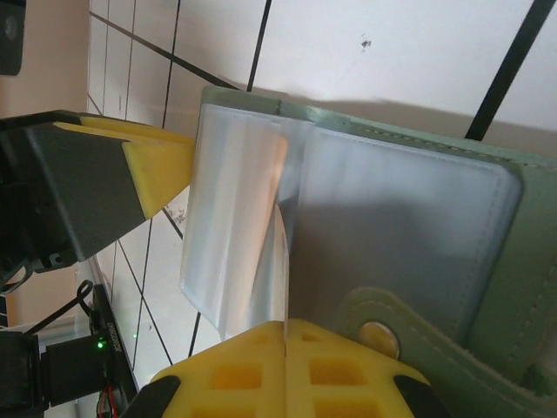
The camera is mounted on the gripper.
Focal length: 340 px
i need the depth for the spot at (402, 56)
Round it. Approx. 9 centimetres.
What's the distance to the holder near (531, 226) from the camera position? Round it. Approx. 7 centimetres.
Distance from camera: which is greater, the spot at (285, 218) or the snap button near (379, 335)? The spot at (285, 218).
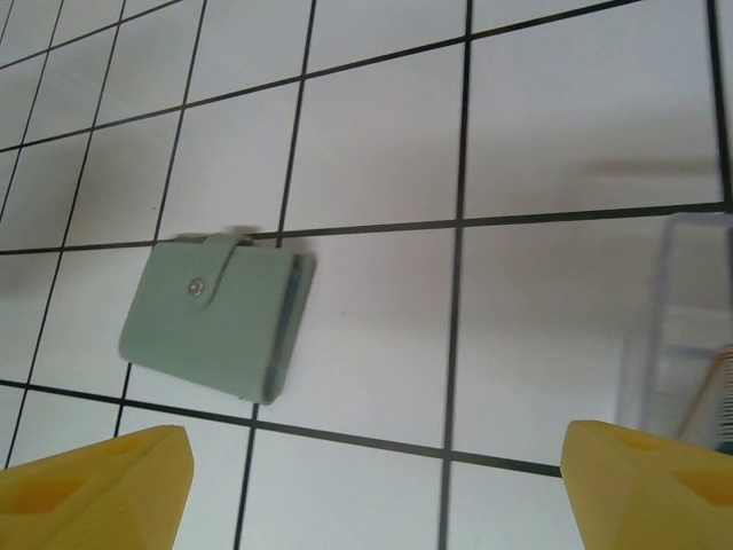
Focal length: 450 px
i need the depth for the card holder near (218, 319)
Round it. Approx. 23 centimetres.
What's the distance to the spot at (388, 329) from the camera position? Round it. Approx. 21 centimetres.
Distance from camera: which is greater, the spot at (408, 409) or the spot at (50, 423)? The spot at (50, 423).
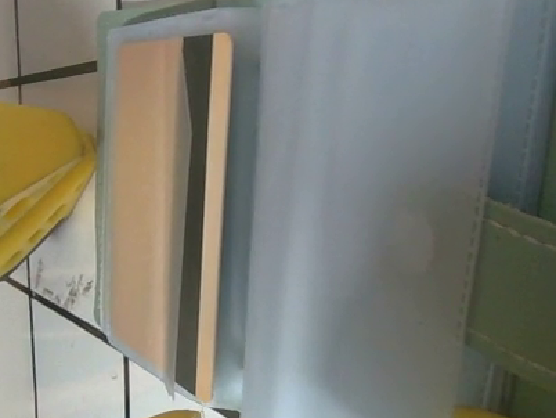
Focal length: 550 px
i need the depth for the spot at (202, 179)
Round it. Approx. 13 centimetres.
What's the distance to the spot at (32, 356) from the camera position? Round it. Approx. 28 centimetres.
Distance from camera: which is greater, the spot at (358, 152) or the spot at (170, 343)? The spot at (170, 343).
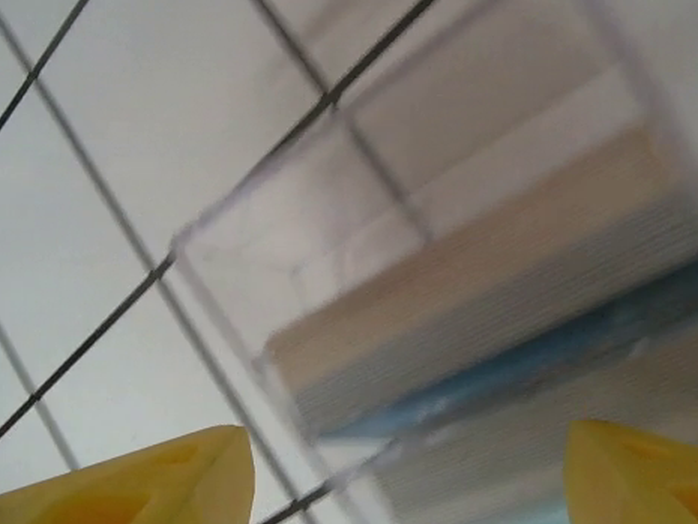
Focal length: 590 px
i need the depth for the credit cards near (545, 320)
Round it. Approx. 10 centimetres.
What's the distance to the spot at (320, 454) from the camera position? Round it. Approx. 21 centimetres.
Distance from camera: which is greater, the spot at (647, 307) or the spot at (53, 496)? The spot at (647, 307).
